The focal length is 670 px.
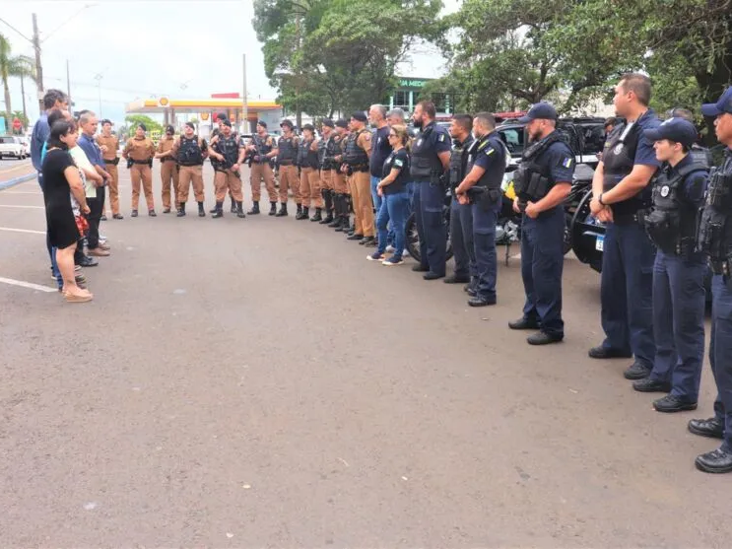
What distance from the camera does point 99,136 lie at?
42.1 ft

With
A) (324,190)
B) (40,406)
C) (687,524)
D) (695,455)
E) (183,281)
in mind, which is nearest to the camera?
(687,524)

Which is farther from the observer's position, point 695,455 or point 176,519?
point 695,455

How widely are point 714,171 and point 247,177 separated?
75.3 ft

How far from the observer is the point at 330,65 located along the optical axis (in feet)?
108

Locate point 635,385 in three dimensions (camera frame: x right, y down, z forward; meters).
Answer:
(1.80, 0.74, 4.41)

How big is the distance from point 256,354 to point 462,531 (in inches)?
104

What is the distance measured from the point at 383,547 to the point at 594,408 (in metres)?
1.95

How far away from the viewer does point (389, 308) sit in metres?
6.45

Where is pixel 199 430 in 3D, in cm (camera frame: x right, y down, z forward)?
(-95, 89, 386)

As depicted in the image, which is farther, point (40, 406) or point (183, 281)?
point (183, 281)

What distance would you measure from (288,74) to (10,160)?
18317 mm

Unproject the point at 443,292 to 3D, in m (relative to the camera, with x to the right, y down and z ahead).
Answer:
(0.84, 0.19, 7.18)

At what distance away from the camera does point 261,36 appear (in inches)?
1681

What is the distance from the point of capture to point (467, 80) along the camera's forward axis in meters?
21.1

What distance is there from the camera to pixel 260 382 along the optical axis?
4575 mm

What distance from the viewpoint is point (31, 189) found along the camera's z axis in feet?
65.9

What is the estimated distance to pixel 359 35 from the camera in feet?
96.2

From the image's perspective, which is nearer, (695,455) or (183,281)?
(695,455)

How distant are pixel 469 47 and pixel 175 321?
16042mm

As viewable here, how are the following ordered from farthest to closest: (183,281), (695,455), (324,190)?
(324,190) → (183,281) → (695,455)

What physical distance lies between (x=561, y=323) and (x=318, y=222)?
7647 millimetres

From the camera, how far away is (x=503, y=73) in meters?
19.7
